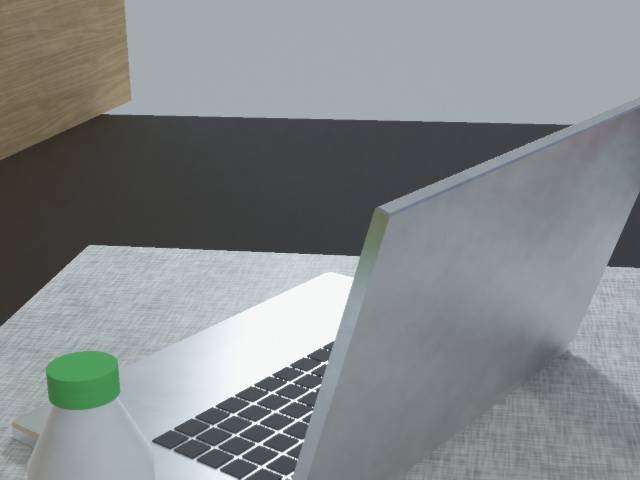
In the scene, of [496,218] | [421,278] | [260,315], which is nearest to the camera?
[421,278]

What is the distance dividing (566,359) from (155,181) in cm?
341.3

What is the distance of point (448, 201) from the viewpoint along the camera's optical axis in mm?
511

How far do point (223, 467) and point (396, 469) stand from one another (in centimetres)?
10.2

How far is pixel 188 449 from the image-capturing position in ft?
2.193

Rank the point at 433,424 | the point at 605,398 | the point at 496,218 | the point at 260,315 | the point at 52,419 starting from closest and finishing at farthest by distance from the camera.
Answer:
1. the point at 52,419
2. the point at 496,218
3. the point at 433,424
4. the point at 605,398
5. the point at 260,315

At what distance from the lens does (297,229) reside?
3.558m

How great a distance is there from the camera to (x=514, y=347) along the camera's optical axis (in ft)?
2.340

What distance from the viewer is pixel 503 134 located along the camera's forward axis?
473.4 cm

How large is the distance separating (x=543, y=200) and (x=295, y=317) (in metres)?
0.297

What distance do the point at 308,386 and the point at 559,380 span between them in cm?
17.9

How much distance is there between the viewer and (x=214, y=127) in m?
4.934

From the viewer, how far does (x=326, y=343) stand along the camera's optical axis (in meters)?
0.814

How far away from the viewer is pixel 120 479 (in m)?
0.461

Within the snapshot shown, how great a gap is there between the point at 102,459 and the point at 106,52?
4.954m

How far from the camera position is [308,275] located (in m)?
0.981

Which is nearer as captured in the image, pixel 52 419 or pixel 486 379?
pixel 52 419

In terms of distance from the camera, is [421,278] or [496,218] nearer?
[421,278]

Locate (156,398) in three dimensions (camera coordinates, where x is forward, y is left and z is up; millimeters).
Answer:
(735, 109, -105)

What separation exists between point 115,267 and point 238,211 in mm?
2746

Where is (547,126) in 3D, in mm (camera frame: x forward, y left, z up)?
(4862, -1001, 500)

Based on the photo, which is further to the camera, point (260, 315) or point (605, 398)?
point (260, 315)

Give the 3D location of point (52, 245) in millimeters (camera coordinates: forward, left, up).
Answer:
(3444, 834, -17)
